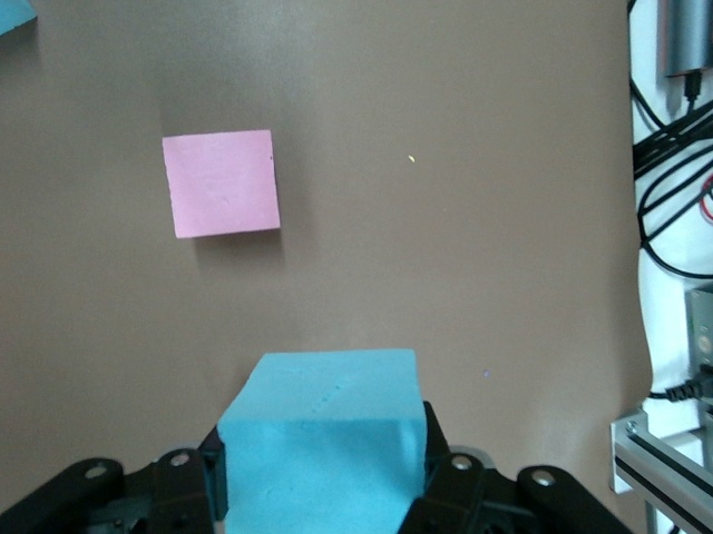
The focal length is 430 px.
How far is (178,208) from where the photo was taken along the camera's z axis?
0.836 ft

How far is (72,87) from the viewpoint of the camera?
0.286m

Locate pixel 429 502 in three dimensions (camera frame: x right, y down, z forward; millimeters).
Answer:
(15, 49, 91)

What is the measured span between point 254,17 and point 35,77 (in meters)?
0.149

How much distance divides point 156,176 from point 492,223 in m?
0.262

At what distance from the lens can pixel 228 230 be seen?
262 mm

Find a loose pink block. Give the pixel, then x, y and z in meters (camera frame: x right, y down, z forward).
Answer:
(222,183), at (-0.082, -0.053, 0.257)

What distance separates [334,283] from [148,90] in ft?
0.621

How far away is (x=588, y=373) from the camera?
1.317ft

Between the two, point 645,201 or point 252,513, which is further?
point 645,201

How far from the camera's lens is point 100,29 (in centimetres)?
28.3

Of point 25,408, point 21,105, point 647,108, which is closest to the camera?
point 21,105

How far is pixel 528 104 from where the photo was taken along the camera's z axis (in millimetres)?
346

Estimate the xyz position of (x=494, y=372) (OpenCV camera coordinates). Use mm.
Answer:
(119, 89, 383)

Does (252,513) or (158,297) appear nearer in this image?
(252,513)

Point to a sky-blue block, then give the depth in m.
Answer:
[323, 428], 0.118 m

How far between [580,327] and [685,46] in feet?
0.818

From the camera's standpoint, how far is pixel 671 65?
0.362 m

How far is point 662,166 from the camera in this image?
0.377m
